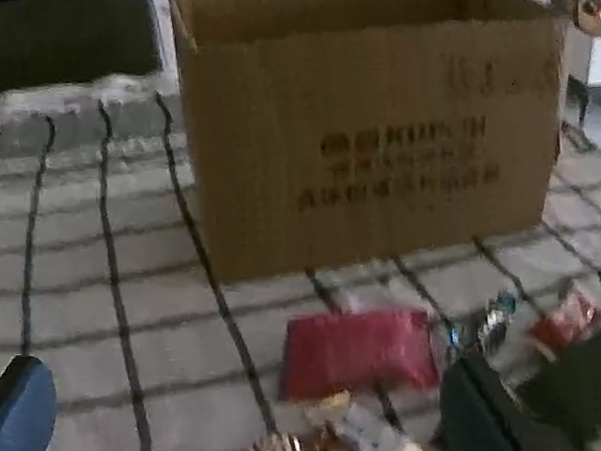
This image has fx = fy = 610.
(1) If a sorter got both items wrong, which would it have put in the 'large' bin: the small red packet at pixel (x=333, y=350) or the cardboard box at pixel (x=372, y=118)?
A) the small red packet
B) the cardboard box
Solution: A)
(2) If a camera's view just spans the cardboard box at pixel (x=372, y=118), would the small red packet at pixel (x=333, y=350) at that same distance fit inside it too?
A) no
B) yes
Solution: B)
